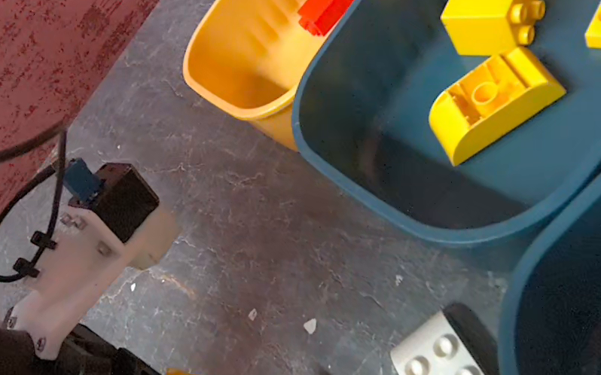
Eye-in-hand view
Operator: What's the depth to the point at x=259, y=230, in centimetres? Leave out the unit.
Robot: 36.2
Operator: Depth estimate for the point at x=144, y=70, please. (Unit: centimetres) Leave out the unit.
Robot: 61.2
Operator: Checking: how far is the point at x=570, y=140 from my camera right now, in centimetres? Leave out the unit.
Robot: 25.4
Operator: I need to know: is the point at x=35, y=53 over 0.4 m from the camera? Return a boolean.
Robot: True
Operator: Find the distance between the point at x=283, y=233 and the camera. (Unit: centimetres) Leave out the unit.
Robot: 34.6
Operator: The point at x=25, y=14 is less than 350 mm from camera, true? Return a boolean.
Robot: False
